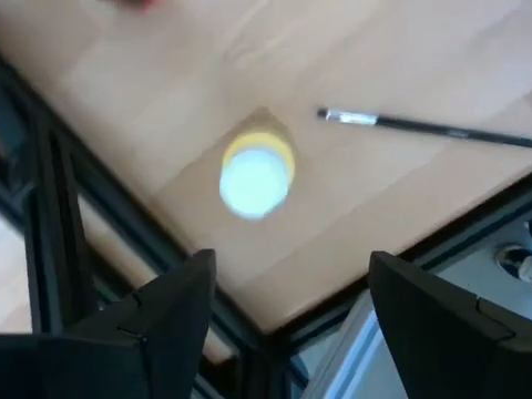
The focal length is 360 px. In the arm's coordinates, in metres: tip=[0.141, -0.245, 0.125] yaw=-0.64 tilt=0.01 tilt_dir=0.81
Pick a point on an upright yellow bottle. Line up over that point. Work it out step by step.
Upright yellow bottle: pixel (257, 178)
Spot straight below the gripper: (274, 162)
Gap right in the picture ~ -0.010 m
Gap up in the picture ~ 0.016 m (as if seen from straight overhead; perspective puts the point's pixel below the landing spot)
Picture right, in the arm's axes = (cos(yaw), sin(yaw)) = (cos(-0.64), sin(-0.64)) = (0.802, -0.597)
Picture up, in the arm's axes = (-sin(yaw), cos(yaw)) = (0.597, 0.802)
Move = gap right * picture right + gap up * picture up = -0.010 * (0.802, -0.597) + 0.016 * (0.597, 0.802) = (0.002, 0.019) m
New position = tip + move = (0.141, -0.245) + (0.002, 0.019) = (0.143, -0.226) m
Length of the move = sqrt(0.002**2 + 0.019**2) = 0.019 m
Lined up to begin with (within 0.02 m)? 0.019 < 0.02, so yes
